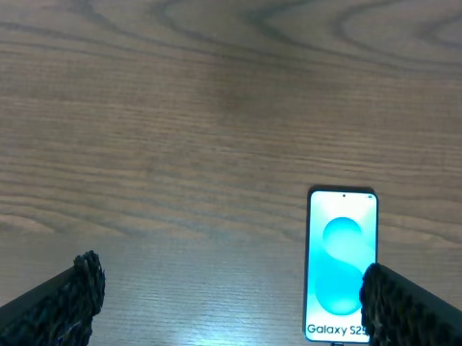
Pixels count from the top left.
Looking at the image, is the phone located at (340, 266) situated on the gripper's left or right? Right, as far as I can tell.
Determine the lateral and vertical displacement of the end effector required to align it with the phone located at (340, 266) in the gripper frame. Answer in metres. Move the gripper 0.113 m right and 0.159 m down.
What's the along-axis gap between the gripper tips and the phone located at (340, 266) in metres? That'd be 0.180 m.
